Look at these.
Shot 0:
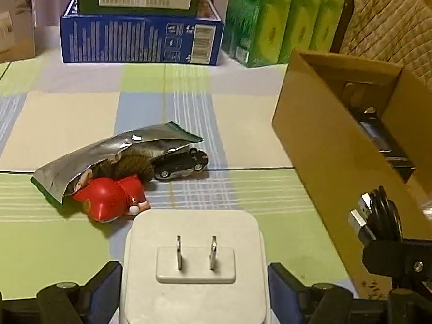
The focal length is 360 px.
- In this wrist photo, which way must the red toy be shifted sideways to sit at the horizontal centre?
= right
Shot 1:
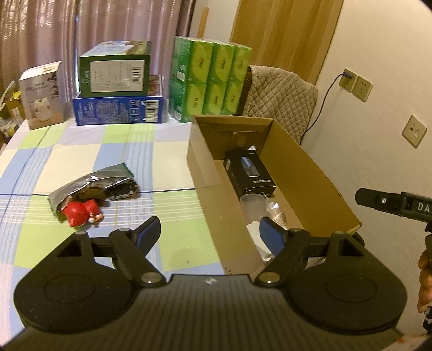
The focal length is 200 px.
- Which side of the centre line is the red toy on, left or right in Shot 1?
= left
